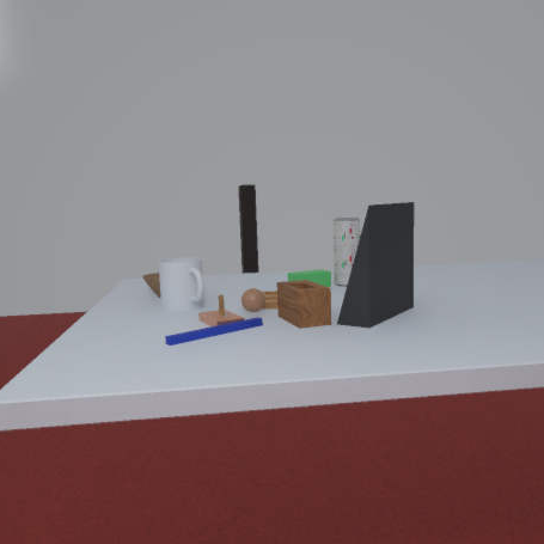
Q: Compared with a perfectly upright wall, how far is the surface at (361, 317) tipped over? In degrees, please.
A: 0°.
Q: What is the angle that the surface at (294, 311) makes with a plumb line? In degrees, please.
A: 0°.
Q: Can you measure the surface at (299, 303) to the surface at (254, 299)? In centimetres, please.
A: 12.6 centimeters.
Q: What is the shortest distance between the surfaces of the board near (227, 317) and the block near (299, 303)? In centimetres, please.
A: 6.3 centimeters.
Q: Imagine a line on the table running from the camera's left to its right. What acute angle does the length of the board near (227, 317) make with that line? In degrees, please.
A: 64°.
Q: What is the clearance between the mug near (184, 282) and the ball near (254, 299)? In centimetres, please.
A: 6.1 centimeters.
